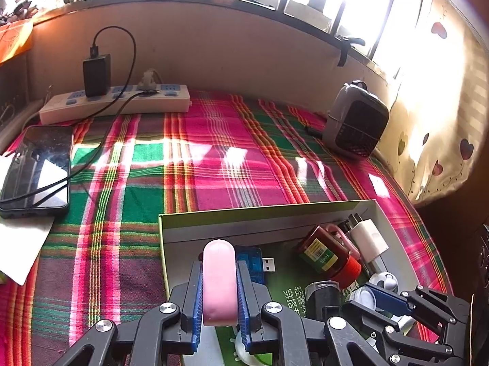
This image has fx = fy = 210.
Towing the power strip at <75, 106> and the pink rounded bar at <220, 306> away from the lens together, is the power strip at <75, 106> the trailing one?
No.
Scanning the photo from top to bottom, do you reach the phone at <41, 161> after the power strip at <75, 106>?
Yes.
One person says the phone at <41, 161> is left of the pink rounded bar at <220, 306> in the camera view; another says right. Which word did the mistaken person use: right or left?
Right.
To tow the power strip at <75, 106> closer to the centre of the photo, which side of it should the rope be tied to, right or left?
Right.
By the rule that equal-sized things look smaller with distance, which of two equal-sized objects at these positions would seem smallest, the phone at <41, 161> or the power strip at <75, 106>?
The power strip.
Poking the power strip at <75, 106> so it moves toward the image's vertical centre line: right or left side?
Left.
